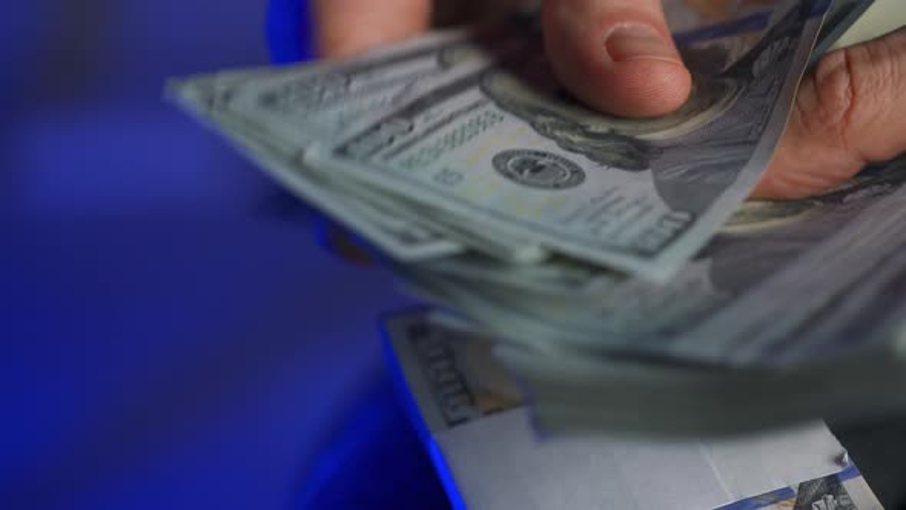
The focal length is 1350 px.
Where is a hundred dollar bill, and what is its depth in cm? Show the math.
Position in the image: (327, 109)
Edges: (174, 82), (545, 254)
Apparent size = sqrt((545 - 174)^2 + (254 - 82)^2) = 409 px
Physical size: about 7.0 cm
Depth = focal length * physical size / apparent size = 1350 * 7.0 / 409 = 23.1 cm
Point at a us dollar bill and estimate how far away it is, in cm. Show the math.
Position in the image: (358, 83)
Edges: (238, 114), (518, 31)
Apparent size = sqrt((518 - 238)^2 + (114 - 31)^2) = 292 px
Physical size: about 5.3 cm
Depth = focal length * physical size / apparent size = 1350 * 5.3 / 292 = 24.5 cm
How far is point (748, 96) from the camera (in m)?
0.244
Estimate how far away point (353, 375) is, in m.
0.302
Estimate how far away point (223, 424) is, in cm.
28.7
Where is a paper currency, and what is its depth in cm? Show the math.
Position in the image: (301, 175)
Edges: (175, 83), (446, 255)
Apparent size = sqrt((446 - 175)^2 + (255 - 83)^2) = 321 px
Physical size: about 5.0 cm
Depth = focal length * physical size / apparent size = 1350 * 5.0 / 321 = 21.0 cm
